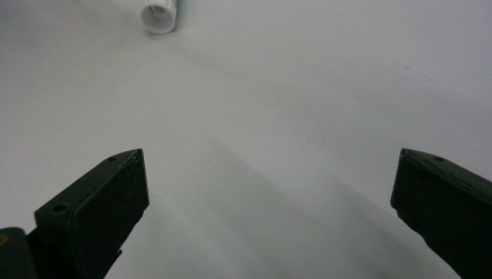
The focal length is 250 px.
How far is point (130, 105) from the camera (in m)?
0.165
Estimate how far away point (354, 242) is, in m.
0.109
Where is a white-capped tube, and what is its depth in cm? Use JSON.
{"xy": [163, 16], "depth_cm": 18.5}
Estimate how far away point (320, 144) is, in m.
0.134
